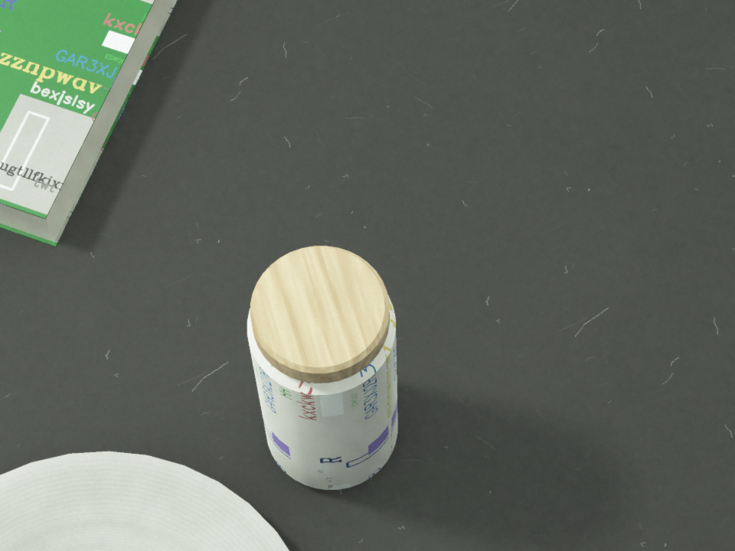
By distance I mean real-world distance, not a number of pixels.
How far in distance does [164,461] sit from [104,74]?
20.7 centimetres

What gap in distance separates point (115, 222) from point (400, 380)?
0.557ft

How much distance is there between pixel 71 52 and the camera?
105.5 cm

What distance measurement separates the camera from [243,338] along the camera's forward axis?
1.022 metres

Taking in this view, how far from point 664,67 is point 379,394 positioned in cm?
28.7

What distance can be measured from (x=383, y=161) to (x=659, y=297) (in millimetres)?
159

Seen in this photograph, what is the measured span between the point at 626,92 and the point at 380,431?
0.824ft

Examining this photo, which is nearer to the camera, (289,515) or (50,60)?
(289,515)

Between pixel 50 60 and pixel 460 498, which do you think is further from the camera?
pixel 50 60

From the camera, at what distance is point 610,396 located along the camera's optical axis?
1006mm

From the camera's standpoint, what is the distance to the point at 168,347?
3.350 feet

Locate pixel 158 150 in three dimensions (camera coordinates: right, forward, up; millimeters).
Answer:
(-109, 1068, 65)

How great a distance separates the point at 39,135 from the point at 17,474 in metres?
0.175

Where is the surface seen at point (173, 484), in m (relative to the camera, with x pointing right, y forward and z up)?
(-0.092, 0.976, -0.099)

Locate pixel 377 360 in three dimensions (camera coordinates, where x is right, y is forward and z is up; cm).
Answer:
(0.4, 87.3, -3.6)

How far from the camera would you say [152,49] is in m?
1.092

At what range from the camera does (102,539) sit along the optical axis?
38.34 inches

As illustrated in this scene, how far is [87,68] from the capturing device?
1.051m

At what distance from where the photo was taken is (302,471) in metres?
0.966

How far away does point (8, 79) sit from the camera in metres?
1.049
